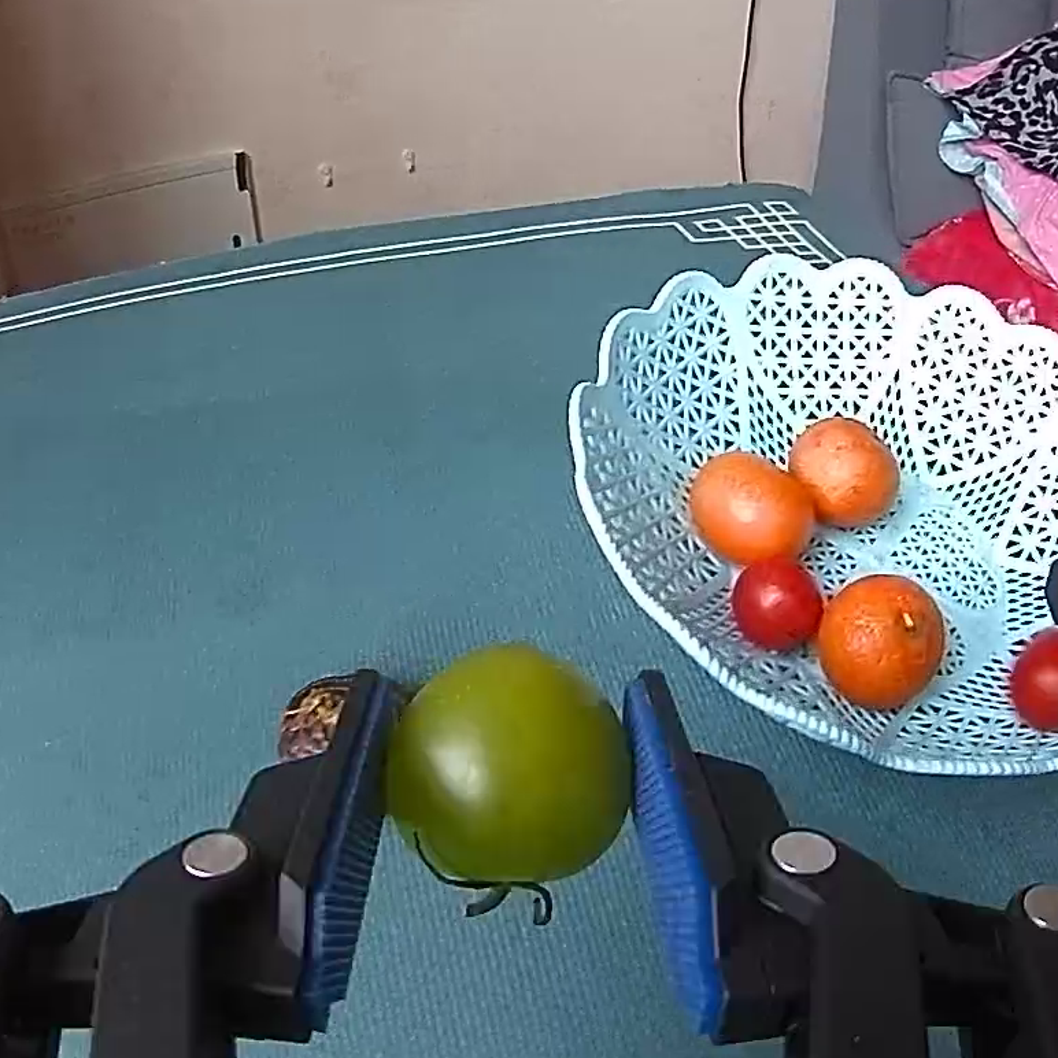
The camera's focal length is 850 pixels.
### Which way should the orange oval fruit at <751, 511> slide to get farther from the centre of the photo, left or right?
right

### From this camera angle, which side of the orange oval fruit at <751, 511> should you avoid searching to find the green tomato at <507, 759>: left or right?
right

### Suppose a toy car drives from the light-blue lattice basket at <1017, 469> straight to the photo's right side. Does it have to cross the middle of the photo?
no

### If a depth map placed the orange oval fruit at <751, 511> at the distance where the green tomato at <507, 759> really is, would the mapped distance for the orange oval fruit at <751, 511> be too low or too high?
too low

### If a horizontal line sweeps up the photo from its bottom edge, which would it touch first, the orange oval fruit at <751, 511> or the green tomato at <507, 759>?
the green tomato

